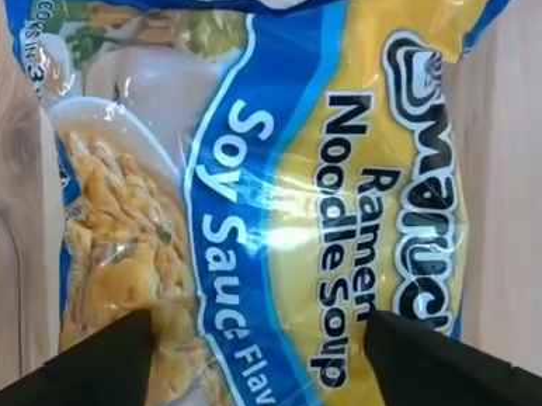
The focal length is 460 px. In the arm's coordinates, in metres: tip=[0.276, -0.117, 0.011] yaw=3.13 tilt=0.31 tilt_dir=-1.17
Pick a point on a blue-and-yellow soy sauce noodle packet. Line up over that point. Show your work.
Blue-and-yellow soy sauce noodle packet: pixel (257, 236)
Going straight down, the gripper lands at: (262, 332)
Error right in the image ≈ 0.000 m
Error up in the image ≈ 0.023 m
Image right, in the arm's axes = (cos(yaw), sin(yaw)) = (cos(3.13), sin(3.13)) = (-1.000, 0.012)
Image up, in the arm's axes = (-sin(yaw), cos(yaw)) = (-0.012, -1.000)
Move = error right * image right + error up * image up = 0.000 * (-1.000, 0.012) + 0.023 * (-0.012, -1.000) = (0.000, -0.023) m
Goal = tip + move = (0.276, -0.117) + (0.000, -0.023) = (0.276, -0.140) m
Length of the move = sqrt(0.000^2 + (-0.023)^2) = 0.023 m
Already lined up (within 0.02 m)? 0.023 >= 0.02, so no
